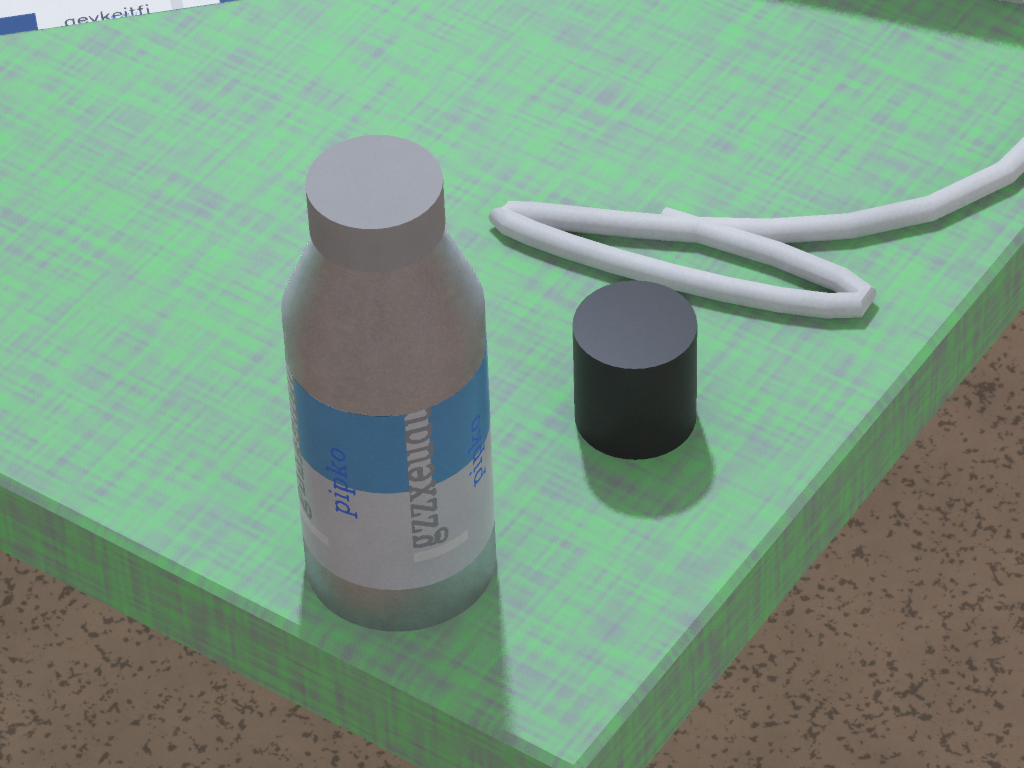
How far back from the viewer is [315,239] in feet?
2.897

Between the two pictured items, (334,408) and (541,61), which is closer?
(334,408)

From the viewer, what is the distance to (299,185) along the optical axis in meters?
1.061

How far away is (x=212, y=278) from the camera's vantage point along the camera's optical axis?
103.7 centimetres

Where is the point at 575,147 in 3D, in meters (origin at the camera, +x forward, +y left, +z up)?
(1.068, -0.017, 0.062)

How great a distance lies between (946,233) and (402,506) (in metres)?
0.194

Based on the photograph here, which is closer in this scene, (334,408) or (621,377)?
(334,408)

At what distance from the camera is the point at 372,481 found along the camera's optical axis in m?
0.916

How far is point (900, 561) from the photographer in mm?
1841

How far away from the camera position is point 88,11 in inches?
43.75

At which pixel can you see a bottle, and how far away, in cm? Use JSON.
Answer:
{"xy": [389, 393], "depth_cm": 89.5}

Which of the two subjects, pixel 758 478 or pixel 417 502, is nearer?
pixel 417 502

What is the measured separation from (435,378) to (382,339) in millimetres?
17

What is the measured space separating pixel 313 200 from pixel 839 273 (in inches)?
7.62

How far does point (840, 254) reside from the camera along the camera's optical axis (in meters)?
1.037

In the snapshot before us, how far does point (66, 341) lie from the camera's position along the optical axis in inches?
40.28

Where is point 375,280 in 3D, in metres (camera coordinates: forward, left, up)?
(0.882, 0.030, 0.023)

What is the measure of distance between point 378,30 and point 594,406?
0.551 feet
